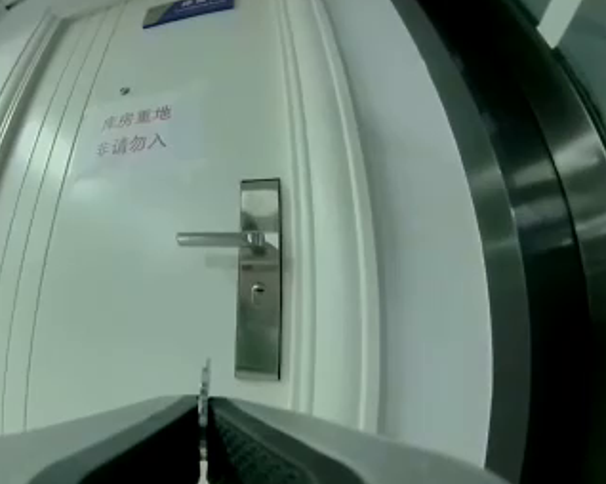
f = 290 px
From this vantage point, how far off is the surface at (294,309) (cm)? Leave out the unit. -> 43.3
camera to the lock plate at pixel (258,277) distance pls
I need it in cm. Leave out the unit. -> 45.0
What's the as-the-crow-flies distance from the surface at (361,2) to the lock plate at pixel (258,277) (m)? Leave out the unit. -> 0.730
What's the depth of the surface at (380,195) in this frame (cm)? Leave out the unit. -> 47.0
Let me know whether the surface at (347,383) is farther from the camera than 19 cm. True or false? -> true
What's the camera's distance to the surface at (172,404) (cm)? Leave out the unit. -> 8.8
